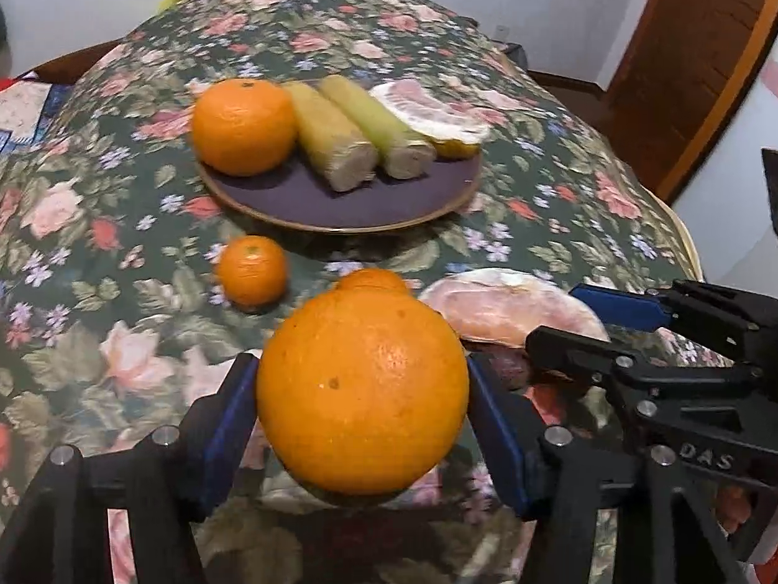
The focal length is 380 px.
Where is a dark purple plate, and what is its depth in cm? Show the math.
Location: (338, 200)
Edges: (211, 193), (471, 194)
Apparent span = √((471 − 211)² + (194 − 193)²) = 260 px
True span ≈ 14.8 cm
Depth = focal length × true span ÷ apparent span = 380 × 14.8 ÷ 260 = 21.6 cm
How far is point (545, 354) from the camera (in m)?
0.149
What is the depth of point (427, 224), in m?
0.223
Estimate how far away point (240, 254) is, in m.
0.164
